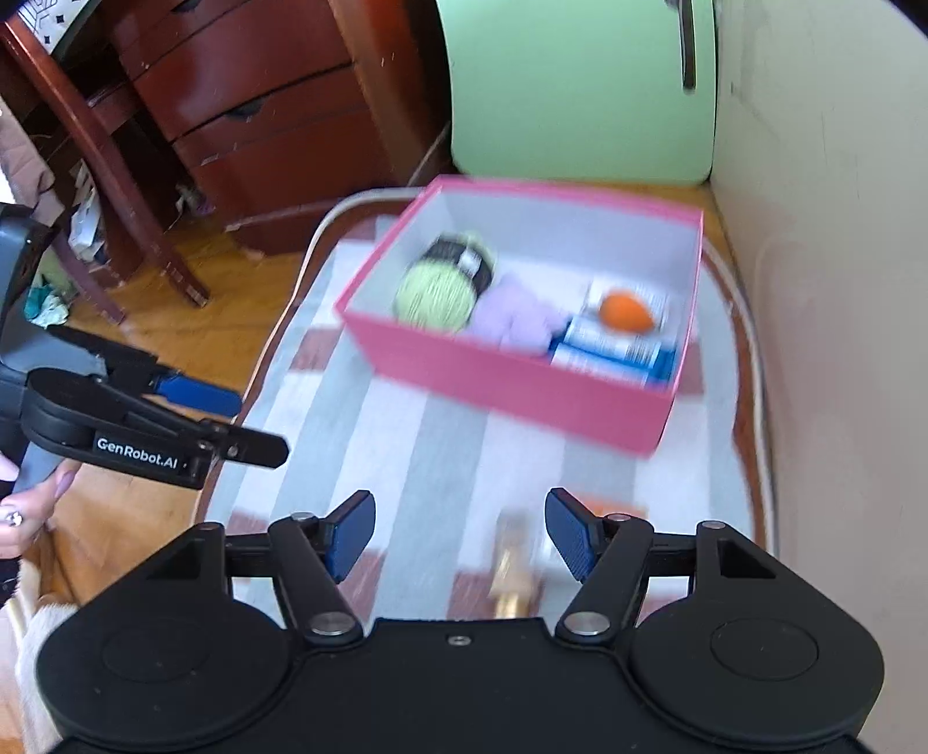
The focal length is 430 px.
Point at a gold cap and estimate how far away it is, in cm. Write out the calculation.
Pixel: (510, 571)
Opposite edges: (492, 562), (536, 567)
Size in pixels = √((536 - 492)² + (567 - 562)²) = 44 px
Real size ≈ 3.0 cm
Depth = focal length · real size / size in pixels = 430 · 3.0 / 44 = 29.3 cm
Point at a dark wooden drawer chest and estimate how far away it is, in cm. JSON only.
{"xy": [233, 116], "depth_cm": 40.1}
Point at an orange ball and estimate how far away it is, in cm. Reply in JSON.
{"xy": [624, 309], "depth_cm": 34.8}
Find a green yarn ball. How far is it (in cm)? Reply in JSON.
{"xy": [432, 291], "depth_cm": 38.7}
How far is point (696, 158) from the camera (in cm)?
46.4
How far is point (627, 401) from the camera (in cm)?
26.6
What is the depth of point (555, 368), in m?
0.273
